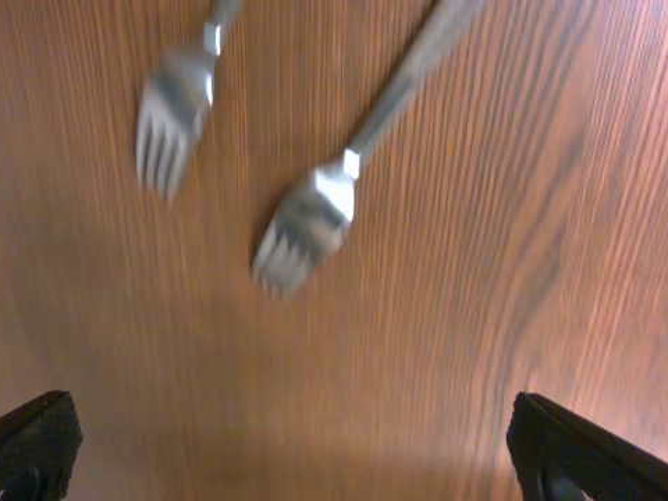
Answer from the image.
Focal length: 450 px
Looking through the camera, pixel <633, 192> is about 19 centimeters away.
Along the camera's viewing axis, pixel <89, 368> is 25 centimeters out.
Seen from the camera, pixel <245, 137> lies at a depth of 20 centimeters.
